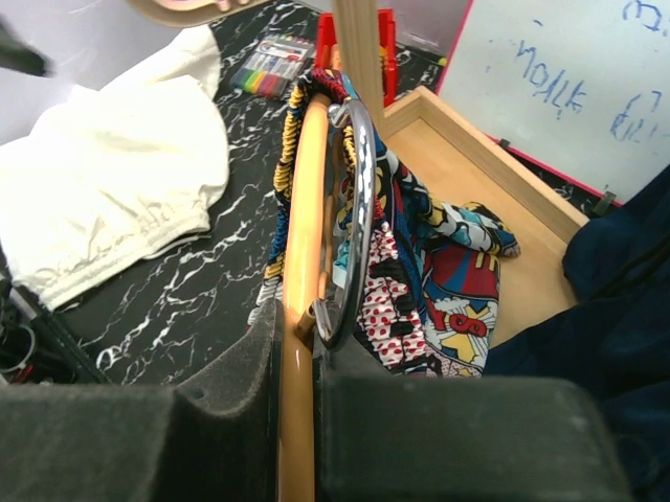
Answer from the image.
Which is closer: the point at [379, 289], the point at [507, 411]? Answer: point at [507, 411]
Not the pixel distance, the real one: how far is the point at [221, 380] from the point at [507, 411] in cm? Answer: 5.9
is the point at [521, 367] closer than 98 cm to the camera Answer: yes
